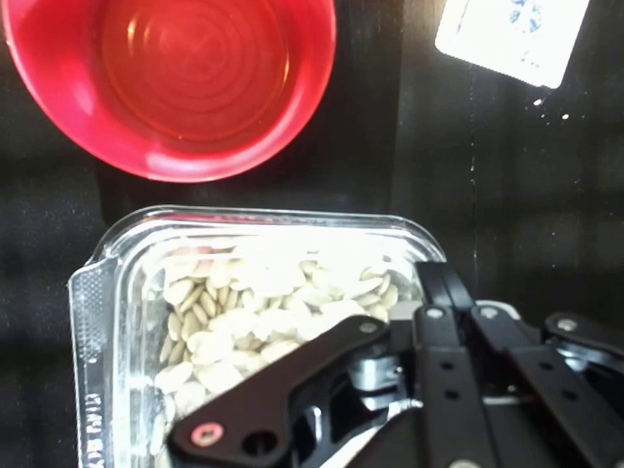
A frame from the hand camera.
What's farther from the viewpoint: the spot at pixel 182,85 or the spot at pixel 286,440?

the spot at pixel 182,85

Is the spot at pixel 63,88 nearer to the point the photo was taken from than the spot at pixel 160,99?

yes

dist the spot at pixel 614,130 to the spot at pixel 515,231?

about 8.1 cm

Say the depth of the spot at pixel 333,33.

about 19.5 cm

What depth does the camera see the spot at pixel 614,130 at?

about 26.0 cm

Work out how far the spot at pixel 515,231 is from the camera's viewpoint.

about 26.5 cm

